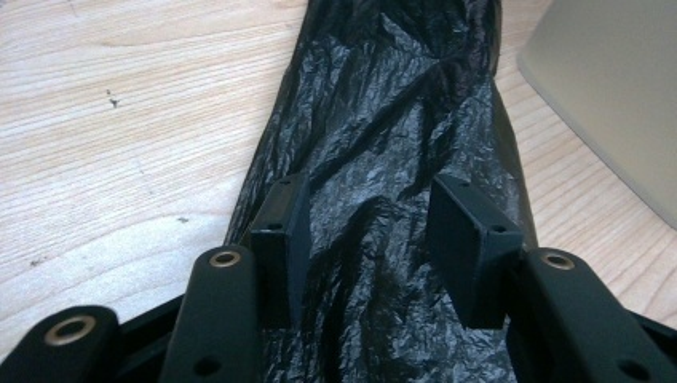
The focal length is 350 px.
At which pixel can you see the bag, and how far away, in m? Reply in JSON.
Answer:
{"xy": [399, 104], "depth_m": 0.160}

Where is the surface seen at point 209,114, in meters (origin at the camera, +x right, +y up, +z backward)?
(-0.058, 0.035, -0.156)

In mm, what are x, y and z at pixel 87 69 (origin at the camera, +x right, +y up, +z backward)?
(-116, 57, -158)

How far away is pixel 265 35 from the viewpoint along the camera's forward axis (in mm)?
184

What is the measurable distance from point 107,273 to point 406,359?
0.105 metres

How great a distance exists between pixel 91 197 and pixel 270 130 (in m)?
0.073

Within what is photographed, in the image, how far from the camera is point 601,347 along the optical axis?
4.8cm

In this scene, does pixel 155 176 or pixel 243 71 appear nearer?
pixel 155 176

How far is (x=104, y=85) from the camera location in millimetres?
156

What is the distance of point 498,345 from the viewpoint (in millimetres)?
108

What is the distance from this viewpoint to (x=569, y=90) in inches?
6.95

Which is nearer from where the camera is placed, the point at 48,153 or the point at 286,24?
the point at 48,153

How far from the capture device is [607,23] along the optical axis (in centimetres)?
15.1

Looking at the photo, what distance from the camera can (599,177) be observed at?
0.557 feet

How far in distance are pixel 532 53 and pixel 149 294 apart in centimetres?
21.6

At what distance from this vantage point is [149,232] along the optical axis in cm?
12.9

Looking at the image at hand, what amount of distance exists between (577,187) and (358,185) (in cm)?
11.0
